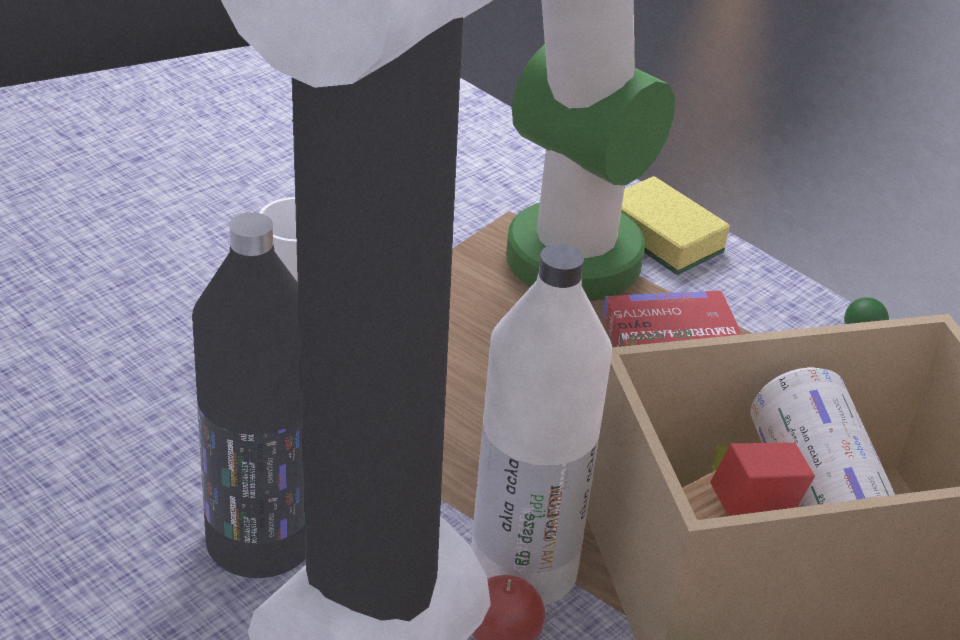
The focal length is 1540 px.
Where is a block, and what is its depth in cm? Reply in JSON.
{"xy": [761, 477], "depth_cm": 111.7}
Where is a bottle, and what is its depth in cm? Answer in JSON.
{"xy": [250, 407], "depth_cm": 110.9}
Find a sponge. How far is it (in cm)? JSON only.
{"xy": [674, 225], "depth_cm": 158.8}
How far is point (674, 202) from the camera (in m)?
1.622
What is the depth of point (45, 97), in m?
1.770
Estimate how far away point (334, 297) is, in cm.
79.8
